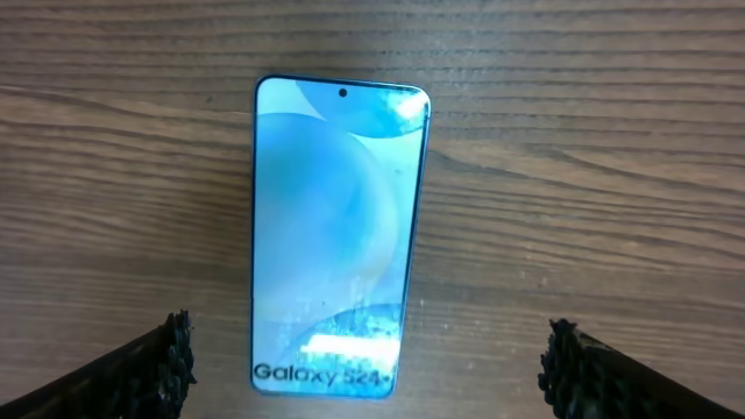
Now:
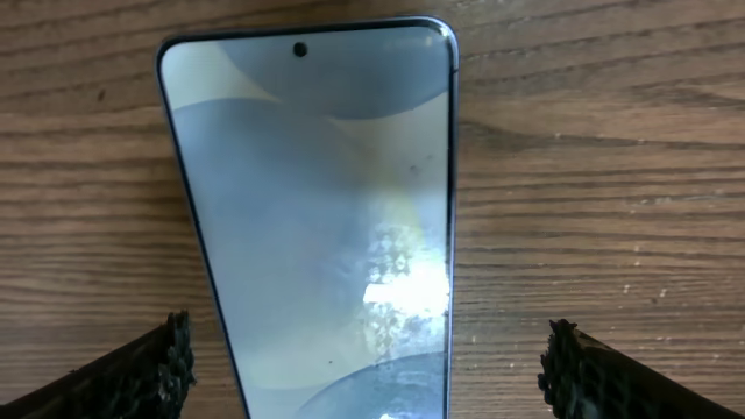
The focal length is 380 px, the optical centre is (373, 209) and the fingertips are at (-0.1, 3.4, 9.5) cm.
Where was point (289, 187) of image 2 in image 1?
[320, 174]
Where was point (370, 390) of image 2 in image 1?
[346, 329]
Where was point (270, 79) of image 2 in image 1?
[322, 106]
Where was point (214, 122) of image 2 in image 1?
[283, 127]
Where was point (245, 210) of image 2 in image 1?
[287, 185]
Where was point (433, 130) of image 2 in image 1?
[412, 151]
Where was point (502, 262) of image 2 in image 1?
[445, 246]
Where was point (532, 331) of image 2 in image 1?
[462, 300]
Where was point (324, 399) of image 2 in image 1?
[312, 334]
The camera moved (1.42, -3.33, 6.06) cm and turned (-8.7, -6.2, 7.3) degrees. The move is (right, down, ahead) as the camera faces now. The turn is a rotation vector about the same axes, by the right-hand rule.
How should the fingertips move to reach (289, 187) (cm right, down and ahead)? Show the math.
In image 1: (320, 174)
Lens distortion: small
With the camera's turn undone = (320, 174) rotated by (8.7, 6.2, -7.3) degrees = (353, 120)
Shift in y = 120 - 187 = -67 px
Pixels from centre = 120 - 209 = -89 px
Depth = (focal length * move down - pixels from centre * move ahead) / shift = (380 * (-3.33) - (-89) * 6.06) / (-67) = (-1265.4 - (-539.34)) / (-67) = -726.06 / (-67) = 10.8 cm
Right of the camera = (x - centre x) * depth / focal length = (289 - 373) * 10.8 / 380 = -2.4 cm
Down from the camera = (y - centre y) * depth / focal length = (187 - 209) * 10.8 / 380 = -0.6 cm
Offset = (right, down, depth) - fingertips = (-2.4, -0.6, 10.8) - (-0.1, 3.4, 9.5) = (-2.3, -4.0, 1.3) cm
Between the fingers? no
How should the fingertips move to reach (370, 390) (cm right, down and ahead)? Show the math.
In image 1: (346, 329)
Lens distortion: small
With the camera's turn undone = (346, 329) rotated by (8.7, 6.2, -7.3) degrees = (399, 268)
Shift in y = 268 - 390 = -122 px
Pixels from centre = 268 - 209 = 59 px
Depth = (focal length * move down - pixels from centre * move ahead) / shift = (380 * (-3.33) - 59 * 6.06) / (-122) = (-1265.4 - 357.54) / (-122) = -1622.94 / (-122) = 13.3 cm
Right of the camera = (x - centre x) * depth / focal length = (370 - 373) * 13.3 / 380 = -0.1 cm
Down from the camera = (y - centre y) * depth / focal length = (390 - 209) * 13.3 / 380 = 6.3 cm
Offset = (right, down, depth) - fingertips = (-0.1, 6.3, 13.3) - (-0.1, 3.4, 9.5) = (0.0, 2.9, 3.8) cm
Between the fingers? no
